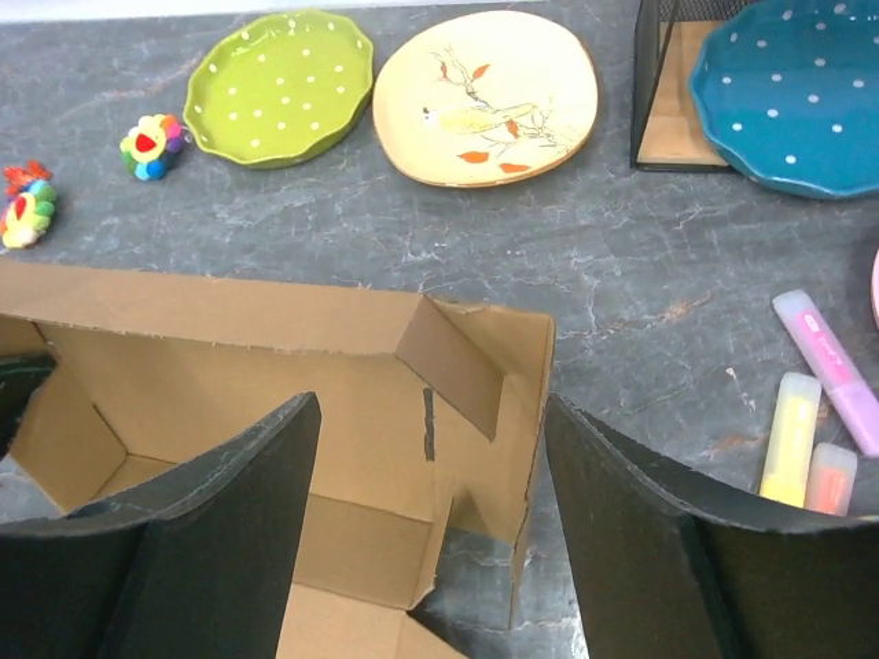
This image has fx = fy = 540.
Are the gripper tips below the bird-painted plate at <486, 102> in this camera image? Yes.
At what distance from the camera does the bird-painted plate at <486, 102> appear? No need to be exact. It's roughly 19 inches from the lens.
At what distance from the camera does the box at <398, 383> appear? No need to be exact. It's roughly 12 inches from the lens.
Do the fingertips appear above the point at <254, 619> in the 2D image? Yes.
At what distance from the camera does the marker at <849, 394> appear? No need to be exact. It's roughly 13 inches from the lens.
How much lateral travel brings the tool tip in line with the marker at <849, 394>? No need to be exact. It's 10 inches to the right.
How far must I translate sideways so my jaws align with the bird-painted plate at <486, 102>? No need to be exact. 2 inches to the right, more or less.
